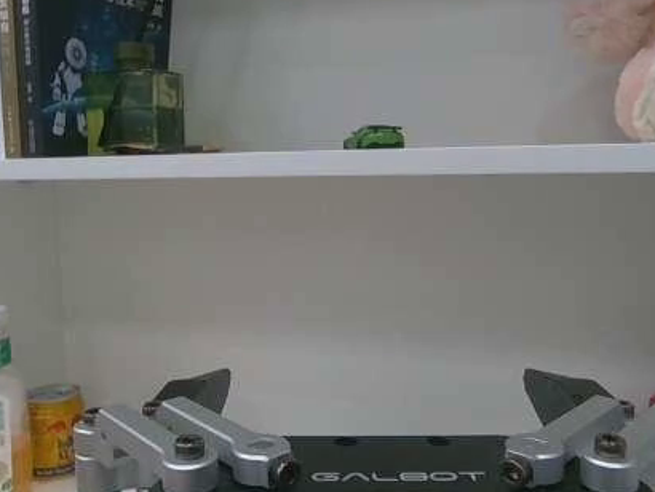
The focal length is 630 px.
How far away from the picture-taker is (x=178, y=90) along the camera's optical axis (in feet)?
2.083

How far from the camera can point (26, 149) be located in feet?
1.959

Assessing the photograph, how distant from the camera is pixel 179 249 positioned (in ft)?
2.516

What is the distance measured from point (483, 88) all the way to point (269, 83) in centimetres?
23.8

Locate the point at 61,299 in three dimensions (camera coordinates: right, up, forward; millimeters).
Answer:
(-351, -70, 836)

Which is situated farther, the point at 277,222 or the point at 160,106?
the point at 277,222

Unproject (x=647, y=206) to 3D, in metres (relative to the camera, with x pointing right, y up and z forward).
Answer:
(0.308, 0.038, 0.591)

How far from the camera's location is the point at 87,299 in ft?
2.698

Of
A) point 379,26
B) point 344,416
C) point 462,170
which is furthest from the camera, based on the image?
point 344,416

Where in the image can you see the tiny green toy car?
(373, 138)

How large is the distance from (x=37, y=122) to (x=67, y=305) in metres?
0.320

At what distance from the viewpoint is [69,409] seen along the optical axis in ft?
2.253

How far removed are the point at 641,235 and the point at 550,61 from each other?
0.627ft

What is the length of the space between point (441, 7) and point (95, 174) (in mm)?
377

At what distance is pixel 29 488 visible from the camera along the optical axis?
2.091 feet

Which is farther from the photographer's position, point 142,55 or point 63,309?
point 63,309

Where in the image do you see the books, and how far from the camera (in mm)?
(42, 21), 584 mm

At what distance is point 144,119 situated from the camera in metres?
0.619

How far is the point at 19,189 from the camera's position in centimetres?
76.7
